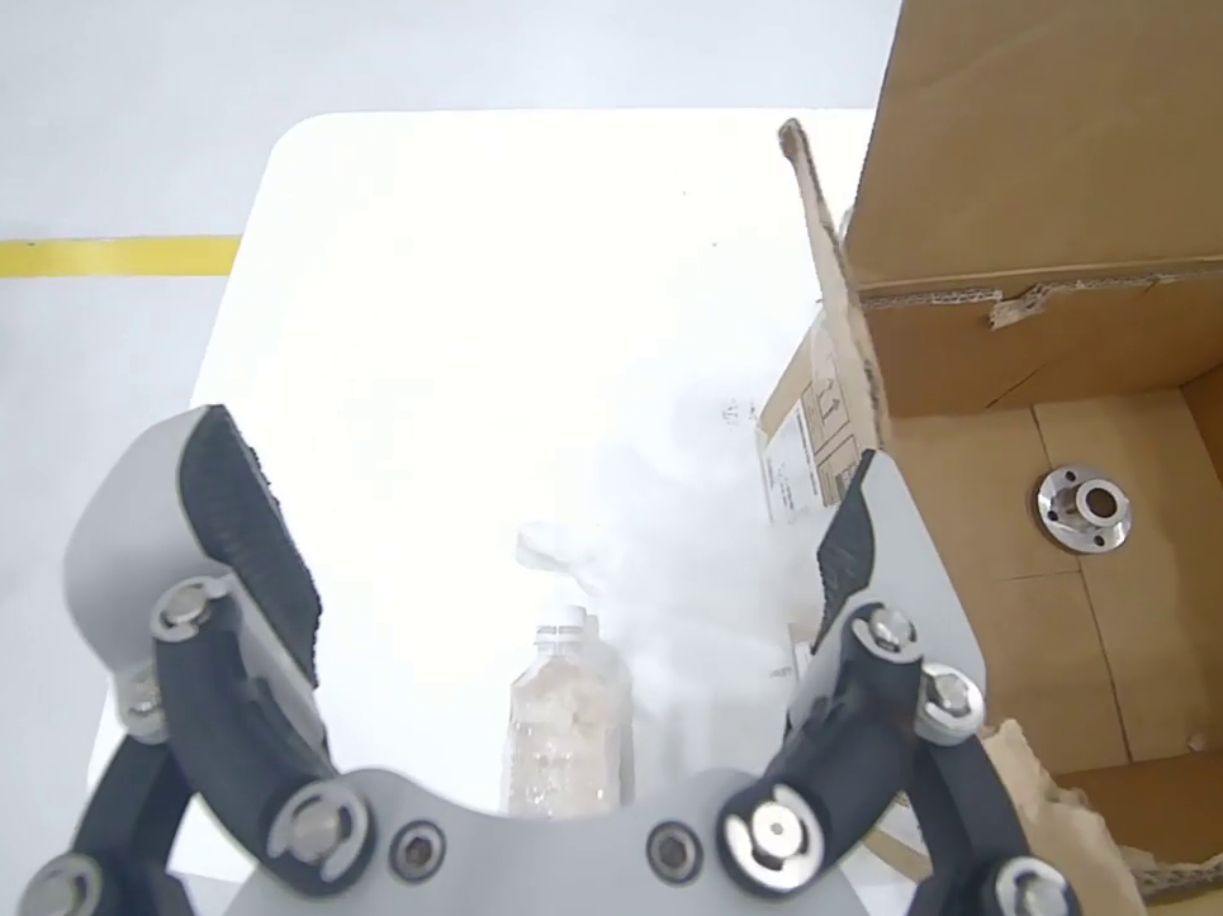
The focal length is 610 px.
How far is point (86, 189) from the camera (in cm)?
135.2
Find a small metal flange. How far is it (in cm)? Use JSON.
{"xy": [1085, 506], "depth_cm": 35.6}
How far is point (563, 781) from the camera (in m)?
0.315
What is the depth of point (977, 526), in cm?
37.1
